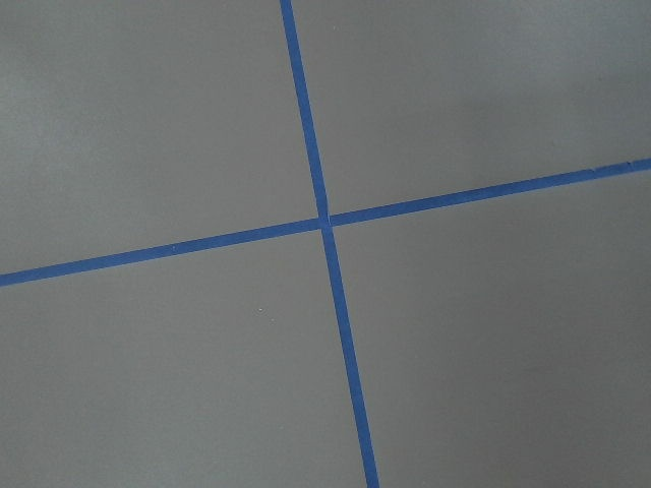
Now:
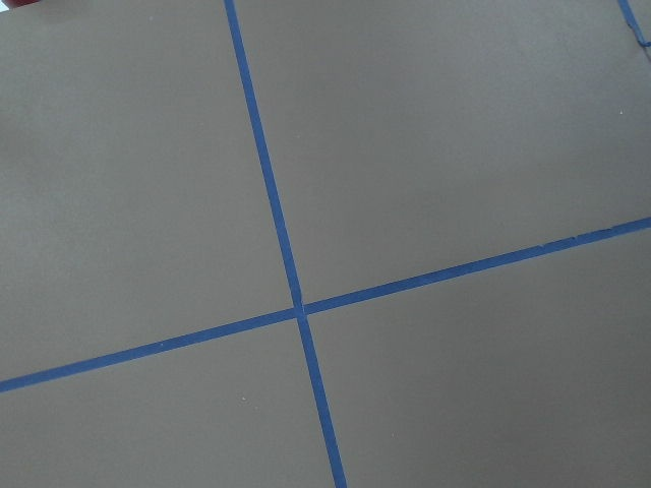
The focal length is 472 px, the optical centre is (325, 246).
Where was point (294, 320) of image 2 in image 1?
[318, 231]
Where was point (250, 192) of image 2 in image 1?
[277, 88]
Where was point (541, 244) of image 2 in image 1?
[593, 167]
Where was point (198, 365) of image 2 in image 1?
[213, 272]
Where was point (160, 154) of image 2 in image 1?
[177, 37]
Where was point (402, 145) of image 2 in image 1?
[450, 46]
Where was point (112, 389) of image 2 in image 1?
[120, 292]
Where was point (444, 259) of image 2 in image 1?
[485, 176]
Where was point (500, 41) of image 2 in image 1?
out of view
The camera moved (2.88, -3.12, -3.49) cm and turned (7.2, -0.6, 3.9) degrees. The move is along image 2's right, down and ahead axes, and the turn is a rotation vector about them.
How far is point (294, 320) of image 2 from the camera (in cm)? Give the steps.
Match in image 1: (318, 231)
Lens distortion: small
With the camera's turn undone = (318, 231) rotated by (-7.2, 0.6, -3.9) degrees = (324, 291)
Parallax in x = 324 - 294 = 30 px
Pixels from centre = 324 - 325 = -1 px
Depth = (focal length * move right - pixels from centre * move ahead) / parallax = (472 * 2.88 - (-1) * (-3.49)) / 30 = (1359.36 - 3.49) / 30 = 1355.87 / 30 = 45.2 cm
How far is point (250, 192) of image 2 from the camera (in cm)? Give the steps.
Match in image 1: (277, 88)
Lens distortion: small
With the camera's turn undone = (277, 88) rotated by (-7.2, 0.6, -3.9) degrees = (275, 155)
Parallax in y = 155 - 192 = -37 px
Pixels from centre = 155 - 246 = -91 px
Depth = (focal length * move down - pixels from centre * move ahead) / parallax = (472 * (-3.12) - (-91) * (-3.49)) / (-37) = (-1472.64 - 317.59) / (-37) = -1790.23 / (-37) = 48.4 cm
